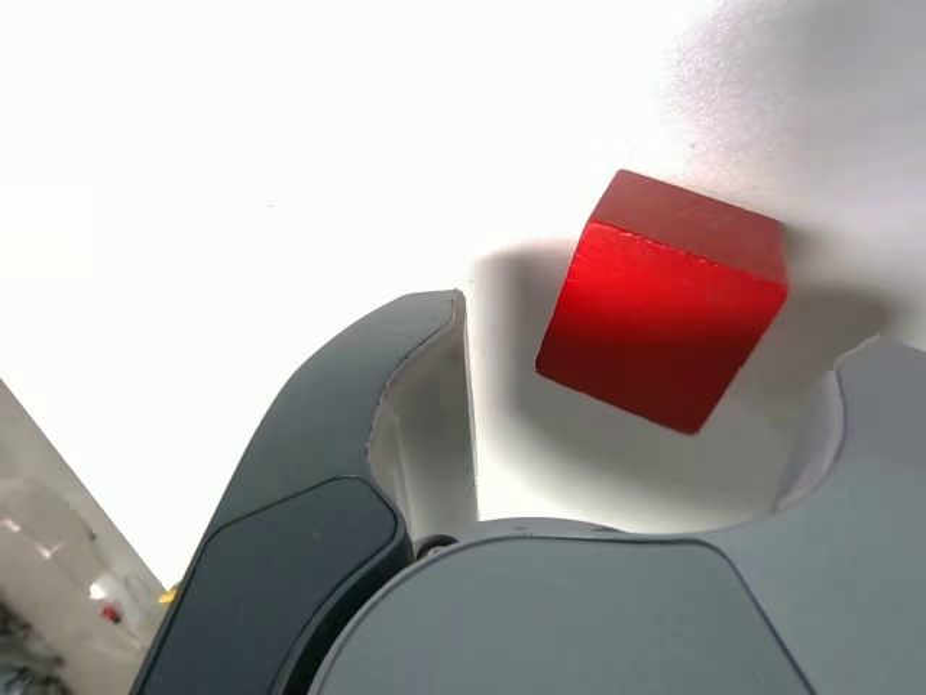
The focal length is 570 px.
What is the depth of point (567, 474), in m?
0.201
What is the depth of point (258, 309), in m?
0.218
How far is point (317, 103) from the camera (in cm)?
16.4
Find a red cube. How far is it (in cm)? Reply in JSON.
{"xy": [660, 304], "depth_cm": 11.4}
